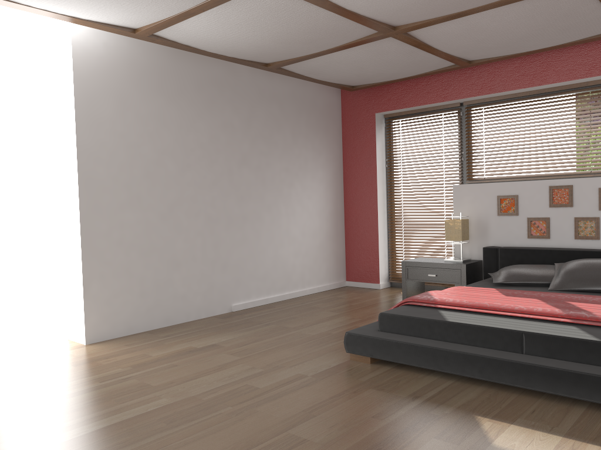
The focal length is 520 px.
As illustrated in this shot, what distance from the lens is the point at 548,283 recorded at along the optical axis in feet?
13.7

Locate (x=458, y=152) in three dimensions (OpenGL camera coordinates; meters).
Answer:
(1.73, 0.80, -5.69)

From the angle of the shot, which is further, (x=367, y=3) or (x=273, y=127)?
(x=273, y=127)

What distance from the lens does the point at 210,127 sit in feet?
16.3

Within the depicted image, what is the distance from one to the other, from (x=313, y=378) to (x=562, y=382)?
1326 mm

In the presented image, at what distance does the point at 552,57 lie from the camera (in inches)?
192

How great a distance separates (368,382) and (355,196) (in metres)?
3.66

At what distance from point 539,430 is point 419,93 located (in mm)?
4223

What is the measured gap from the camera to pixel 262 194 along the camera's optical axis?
5.47 metres

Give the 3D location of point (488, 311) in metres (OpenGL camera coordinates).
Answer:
(1.18, -0.54, -3.26)

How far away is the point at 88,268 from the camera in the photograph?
4.05 m

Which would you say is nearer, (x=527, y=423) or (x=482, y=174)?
(x=527, y=423)

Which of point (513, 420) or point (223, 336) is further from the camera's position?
point (223, 336)

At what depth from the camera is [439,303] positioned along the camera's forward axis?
11.5ft

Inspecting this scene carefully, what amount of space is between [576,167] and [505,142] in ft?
2.37

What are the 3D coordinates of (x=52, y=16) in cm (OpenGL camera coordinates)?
(-168, 141, -352)

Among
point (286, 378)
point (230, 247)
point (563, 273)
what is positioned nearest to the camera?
point (286, 378)

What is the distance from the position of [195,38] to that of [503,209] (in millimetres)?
3284

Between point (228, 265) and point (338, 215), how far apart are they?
6.08 feet

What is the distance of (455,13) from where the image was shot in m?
3.71

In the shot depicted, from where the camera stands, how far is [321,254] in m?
6.22

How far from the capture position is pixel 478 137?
5610 mm

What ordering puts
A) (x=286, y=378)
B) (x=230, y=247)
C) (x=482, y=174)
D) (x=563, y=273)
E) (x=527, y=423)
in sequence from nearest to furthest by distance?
(x=527, y=423) → (x=286, y=378) → (x=563, y=273) → (x=230, y=247) → (x=482, y=174)
